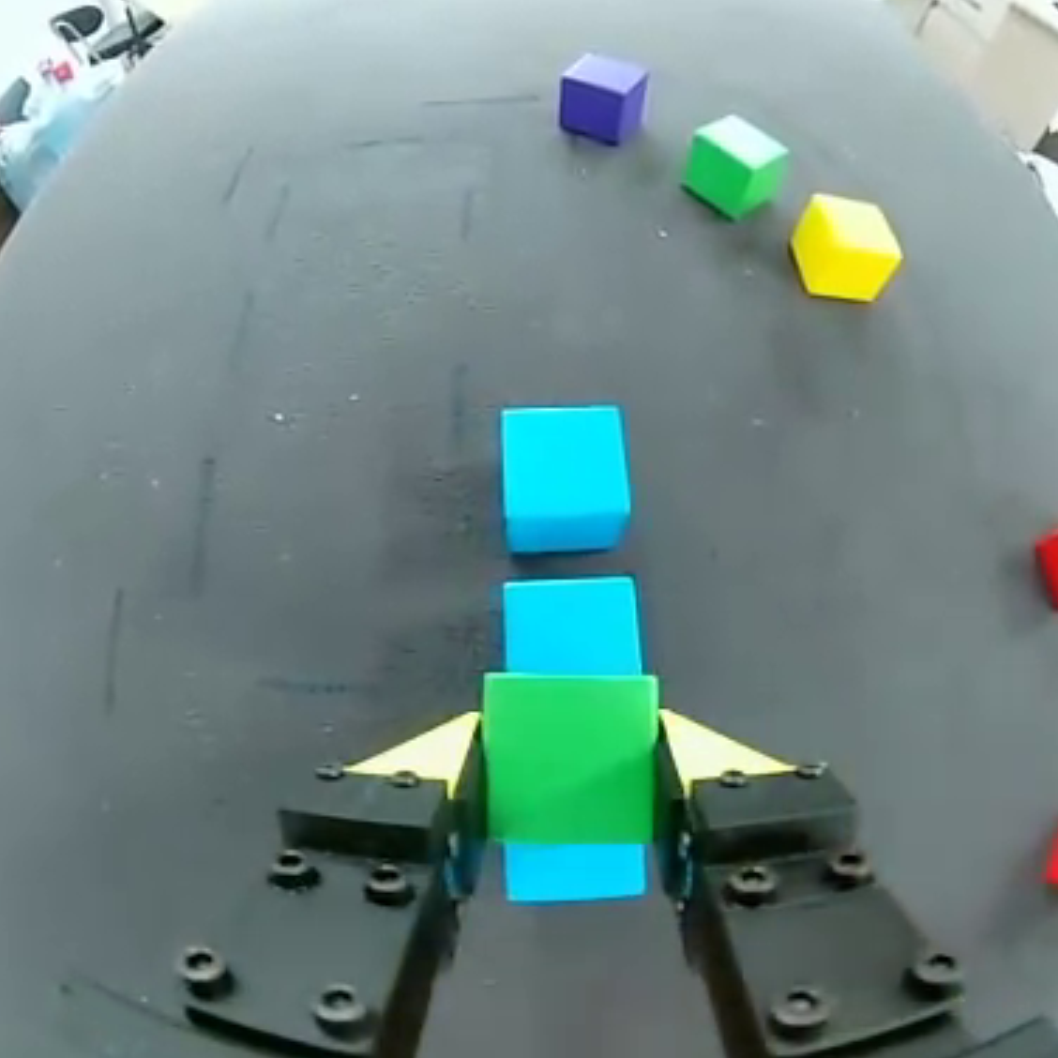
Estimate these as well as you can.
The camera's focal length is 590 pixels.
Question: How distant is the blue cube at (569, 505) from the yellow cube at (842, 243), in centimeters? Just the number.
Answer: 14.4

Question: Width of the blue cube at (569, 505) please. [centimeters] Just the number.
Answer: 3.0

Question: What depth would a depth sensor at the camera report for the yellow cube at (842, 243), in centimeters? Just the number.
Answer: 18.6

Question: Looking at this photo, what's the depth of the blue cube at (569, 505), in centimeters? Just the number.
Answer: 14.3

